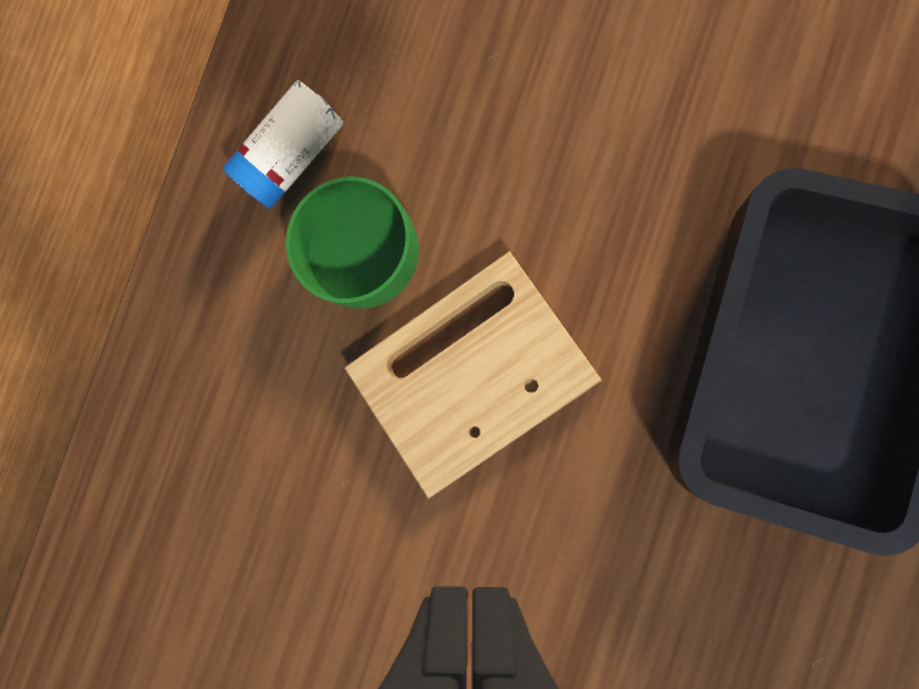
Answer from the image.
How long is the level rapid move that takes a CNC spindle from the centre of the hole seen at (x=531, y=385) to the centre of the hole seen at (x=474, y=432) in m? 0.030 m
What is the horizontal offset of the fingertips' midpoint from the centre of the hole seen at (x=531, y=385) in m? 0.047 m
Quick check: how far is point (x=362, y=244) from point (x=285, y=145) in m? 0.052 m
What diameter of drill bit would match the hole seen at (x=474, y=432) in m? 0.005 m
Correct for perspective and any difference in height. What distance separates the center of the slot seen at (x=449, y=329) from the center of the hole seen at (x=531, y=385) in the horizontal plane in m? 0.041 m
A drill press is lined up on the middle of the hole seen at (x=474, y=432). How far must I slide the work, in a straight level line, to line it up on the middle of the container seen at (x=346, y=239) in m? 0.093 m
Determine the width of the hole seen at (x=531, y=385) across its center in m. 0.006 m
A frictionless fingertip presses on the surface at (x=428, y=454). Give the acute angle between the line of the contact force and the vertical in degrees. 0 deg
